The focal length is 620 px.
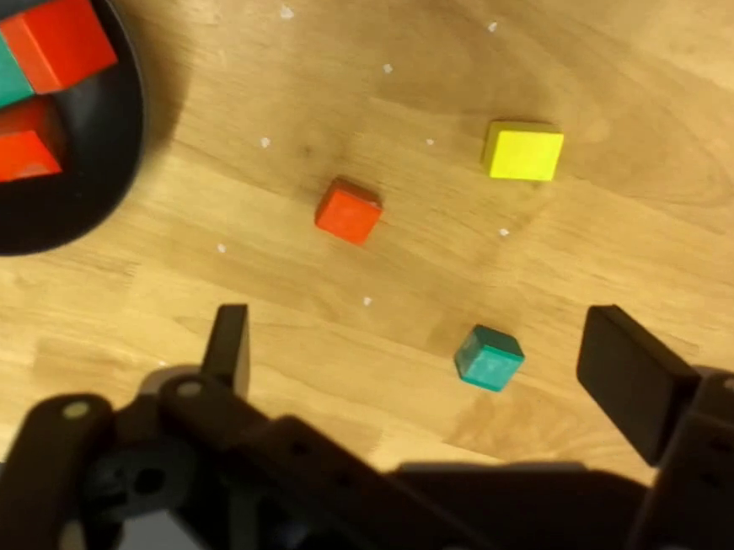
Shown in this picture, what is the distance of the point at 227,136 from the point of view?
1.163 ft

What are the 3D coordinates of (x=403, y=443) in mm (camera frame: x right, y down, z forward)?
(28, 134, 495)

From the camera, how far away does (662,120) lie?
37.6cm

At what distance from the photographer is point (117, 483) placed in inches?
4.20

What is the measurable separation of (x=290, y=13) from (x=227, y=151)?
8.5 cm

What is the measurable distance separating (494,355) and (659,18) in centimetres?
21.8

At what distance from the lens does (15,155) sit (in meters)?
0.31

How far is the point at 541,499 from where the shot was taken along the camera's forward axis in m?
0.09

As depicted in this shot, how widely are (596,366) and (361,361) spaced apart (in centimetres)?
29.8

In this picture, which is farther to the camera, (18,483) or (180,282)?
(180,282)

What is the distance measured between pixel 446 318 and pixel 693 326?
0.572 feet

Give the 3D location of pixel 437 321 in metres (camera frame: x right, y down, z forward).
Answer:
(0.048, 0.032, 0.436)

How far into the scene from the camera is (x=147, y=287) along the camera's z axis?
40.1 cm

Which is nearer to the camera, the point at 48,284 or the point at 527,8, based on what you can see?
the point at 527,8

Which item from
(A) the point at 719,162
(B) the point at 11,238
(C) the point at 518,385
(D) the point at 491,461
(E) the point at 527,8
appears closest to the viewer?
(B) the point at 11,238

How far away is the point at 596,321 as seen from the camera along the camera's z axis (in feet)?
0.53

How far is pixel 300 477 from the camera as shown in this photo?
84 mm

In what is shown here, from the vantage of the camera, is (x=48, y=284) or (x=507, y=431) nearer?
(x=48, y=284)

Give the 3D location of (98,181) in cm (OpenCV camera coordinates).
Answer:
(-14.7, -5.1, 32.6)

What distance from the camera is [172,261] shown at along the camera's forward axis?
0.39 m

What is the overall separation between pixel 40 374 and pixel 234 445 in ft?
1.33

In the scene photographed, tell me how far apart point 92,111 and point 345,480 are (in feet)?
1.03

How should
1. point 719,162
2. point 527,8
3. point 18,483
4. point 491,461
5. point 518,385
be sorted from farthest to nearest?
point 491,461 → point 518,385 → point 719,162 → point 527,8 → point 18,483
